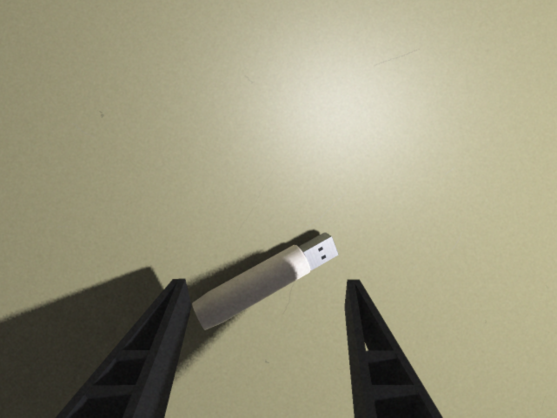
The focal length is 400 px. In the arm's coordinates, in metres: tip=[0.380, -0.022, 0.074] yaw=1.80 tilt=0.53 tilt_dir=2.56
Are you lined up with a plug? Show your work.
Plug: at (262, 281)
Going straight down, the gripper lands at: (256, 276)
Error right in the image ≈ 0.002 m
Error up in the image ≈ -0.001 m
Image right, in the arm's axes = (cos(yaw), sin(yaw)) = (cos(1.80), sin(1.80)) = (-0.227, 0.974)
Image up, in the arm's axes = (-sin(yaw), cos(yaw)) = (-0.974, -0.227)
Move = error right × image right + error up × image up = 0.002 × (-0.227, 0.974) + (-0.001) × (-0.974, -0.227) = (0.001, 0.002) m
Target = tip + move = (0.380, -0.022) + (0.001, 0.002) = (0.381, -0.020) m
Distance to move = √(0.001² + 0.002²) = 0.002 m
Lined up (within 0.02 m)? 0.002 < 0.02, so yes
